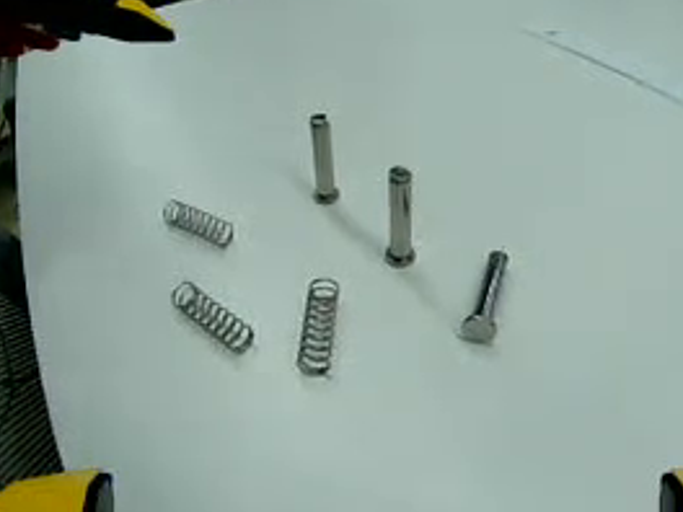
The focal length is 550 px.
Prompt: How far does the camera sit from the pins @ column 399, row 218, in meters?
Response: About 0.289 meters.

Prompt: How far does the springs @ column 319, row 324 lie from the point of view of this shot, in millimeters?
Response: About 274 millimeters.

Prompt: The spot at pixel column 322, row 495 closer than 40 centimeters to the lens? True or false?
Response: True.

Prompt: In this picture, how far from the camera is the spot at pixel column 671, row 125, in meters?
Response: About 0.417 meters.

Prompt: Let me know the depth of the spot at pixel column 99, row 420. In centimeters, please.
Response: About 24.1 centimeters.

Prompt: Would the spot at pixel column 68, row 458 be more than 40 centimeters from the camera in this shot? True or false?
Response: False.

